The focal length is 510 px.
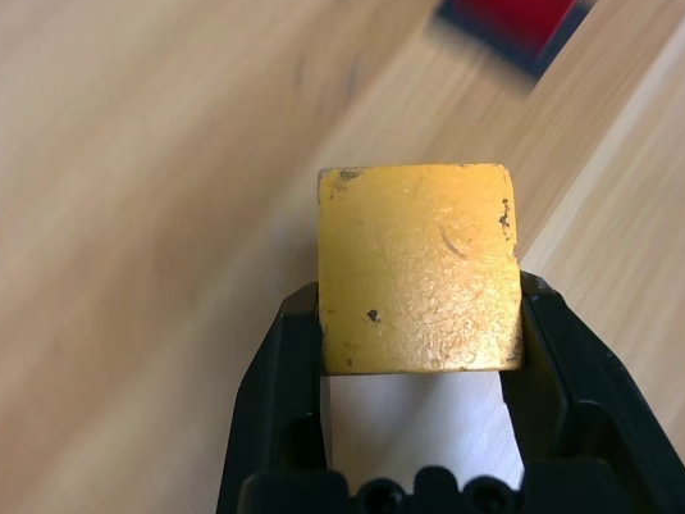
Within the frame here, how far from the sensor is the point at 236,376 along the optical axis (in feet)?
0.51

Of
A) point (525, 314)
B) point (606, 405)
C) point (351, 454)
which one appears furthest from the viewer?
point (351, 454)

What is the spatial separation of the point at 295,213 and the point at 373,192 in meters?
0.07

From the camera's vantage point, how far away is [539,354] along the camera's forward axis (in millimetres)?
90

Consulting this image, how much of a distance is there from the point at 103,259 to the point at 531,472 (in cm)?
14.5

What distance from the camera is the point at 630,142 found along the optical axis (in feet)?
0.61

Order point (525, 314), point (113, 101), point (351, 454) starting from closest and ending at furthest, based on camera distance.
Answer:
point (525, 314) → point (351, 454) → point (113, 101)

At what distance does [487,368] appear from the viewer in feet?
0.32

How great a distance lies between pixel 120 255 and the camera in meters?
0.16

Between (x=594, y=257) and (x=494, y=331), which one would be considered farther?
(x=594, y=257)

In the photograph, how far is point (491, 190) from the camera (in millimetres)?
104

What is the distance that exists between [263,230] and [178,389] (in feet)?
0.19

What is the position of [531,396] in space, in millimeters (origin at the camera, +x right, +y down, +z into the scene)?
(35, 26, 93)

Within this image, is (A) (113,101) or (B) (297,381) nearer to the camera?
(B) (297,381)

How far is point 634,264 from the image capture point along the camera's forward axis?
0.17m

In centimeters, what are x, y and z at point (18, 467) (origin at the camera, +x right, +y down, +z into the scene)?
(-9.4, 6.1, 14.4)

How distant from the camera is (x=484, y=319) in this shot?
9.9 centimetres

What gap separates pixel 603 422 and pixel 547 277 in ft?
0.32

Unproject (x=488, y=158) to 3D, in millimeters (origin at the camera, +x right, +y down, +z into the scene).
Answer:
(52, -35, 180)

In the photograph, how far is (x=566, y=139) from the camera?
184mm

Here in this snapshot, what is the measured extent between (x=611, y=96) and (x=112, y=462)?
0.21m

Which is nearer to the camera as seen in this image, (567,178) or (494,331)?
(494,331)

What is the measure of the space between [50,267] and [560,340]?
0.15 meters
